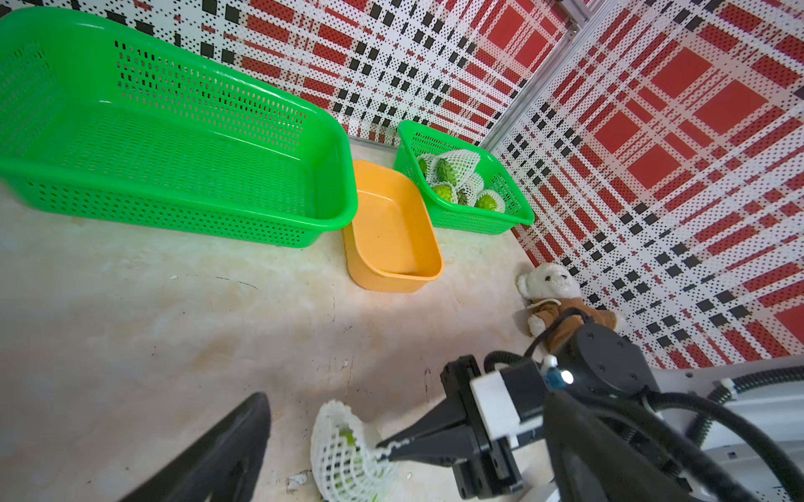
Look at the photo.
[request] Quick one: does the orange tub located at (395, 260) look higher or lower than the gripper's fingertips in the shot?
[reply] higher
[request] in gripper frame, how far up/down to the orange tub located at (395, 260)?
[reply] down: 163 millimeters
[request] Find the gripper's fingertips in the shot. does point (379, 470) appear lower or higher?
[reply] lower
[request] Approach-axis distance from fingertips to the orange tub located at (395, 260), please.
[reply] about 389 millimeters
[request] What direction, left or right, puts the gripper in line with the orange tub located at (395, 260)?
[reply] left
